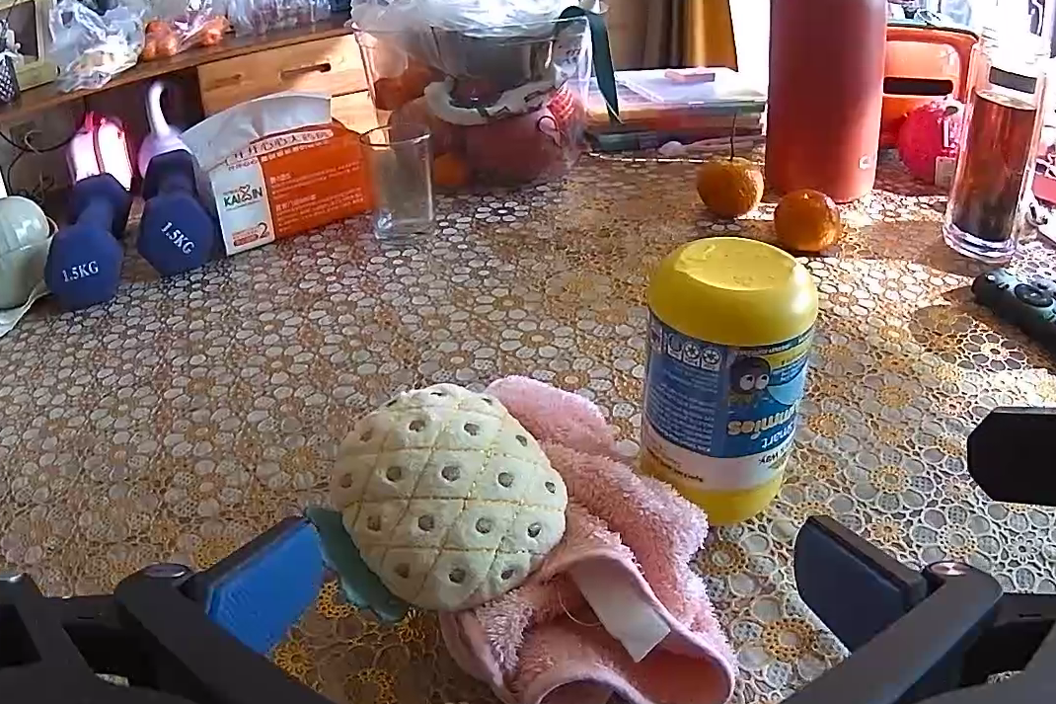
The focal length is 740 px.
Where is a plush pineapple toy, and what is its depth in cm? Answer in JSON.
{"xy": [450, 489], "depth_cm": 22.0}
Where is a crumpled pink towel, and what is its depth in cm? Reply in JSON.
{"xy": [618, 578], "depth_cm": 21.6}
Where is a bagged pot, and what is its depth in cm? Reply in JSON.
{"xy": [480, 54], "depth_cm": 55.3}
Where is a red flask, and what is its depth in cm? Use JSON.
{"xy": [825, 54], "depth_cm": 52.6}
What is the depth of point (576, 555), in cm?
22.1
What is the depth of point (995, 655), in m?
0.07
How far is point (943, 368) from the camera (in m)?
0.39
